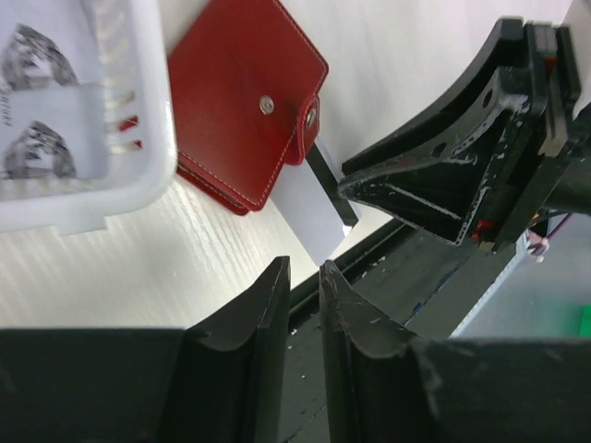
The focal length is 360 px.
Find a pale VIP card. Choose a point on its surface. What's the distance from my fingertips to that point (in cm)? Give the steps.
Where the fingertips would meet: at (302, 268), depth ≈ 14.9 cm
Pale VIP card: at (52, 128), depth ≈ 14.2 cm
Forward = object depth - fingertip depth = 14.2 - 14.9 = -0.7 cm
Right of the fingertips ≈ -10.0 cm
Down from the fingertips ≈ -5.6 cm
Distance = √(forward² + right² + down²) = √((-0.7)² + (-10.0)² + (-5.6)²) = 11.5 cm
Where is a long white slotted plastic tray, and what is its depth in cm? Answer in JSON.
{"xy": [72, 205], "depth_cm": 11.7}
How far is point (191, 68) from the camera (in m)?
0.163
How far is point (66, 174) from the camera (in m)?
0.146
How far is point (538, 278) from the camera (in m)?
0.483
